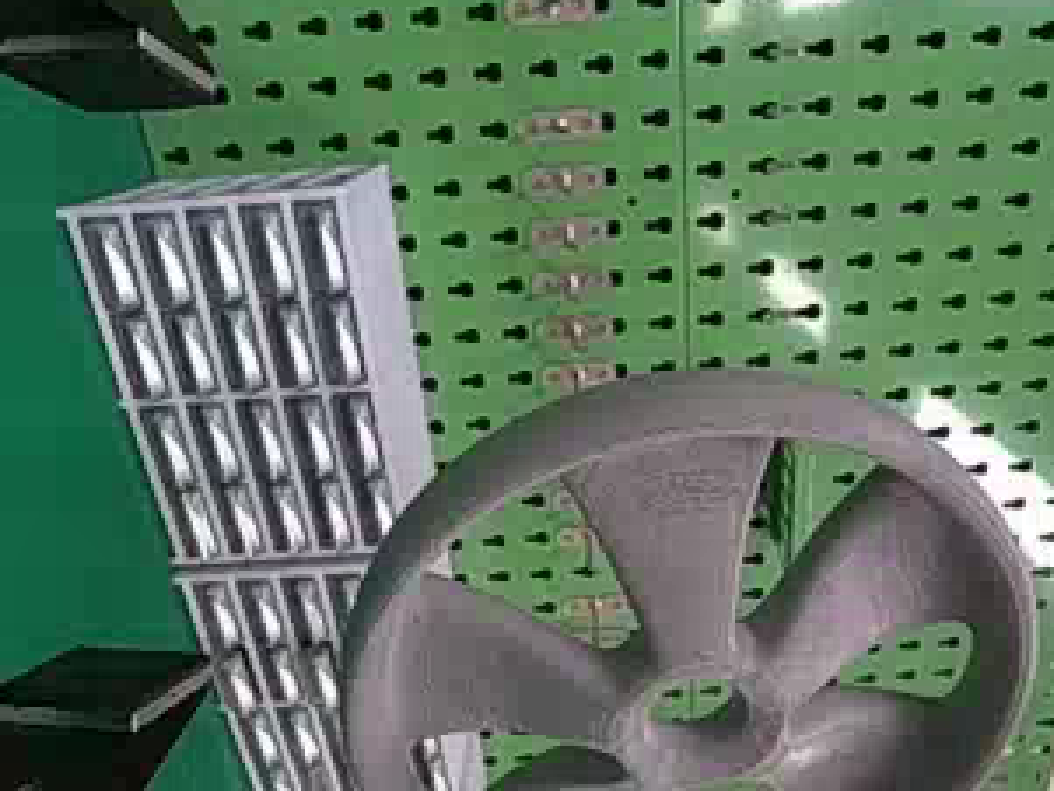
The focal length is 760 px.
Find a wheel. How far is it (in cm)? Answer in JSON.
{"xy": [498, 663], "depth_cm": 31.6}
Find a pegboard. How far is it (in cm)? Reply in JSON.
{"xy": [898, 145], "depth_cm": 70.0}
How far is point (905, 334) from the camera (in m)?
0.772
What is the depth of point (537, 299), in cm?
75.4
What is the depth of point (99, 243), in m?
0.576
